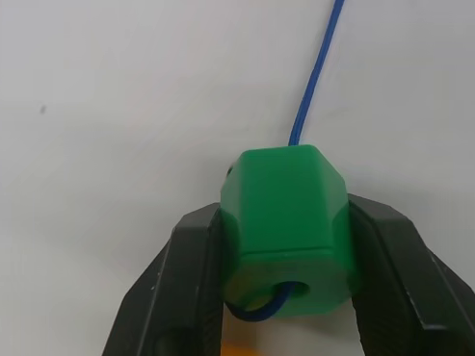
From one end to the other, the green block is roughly 4 centimetres.
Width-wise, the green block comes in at 3 centimetres.
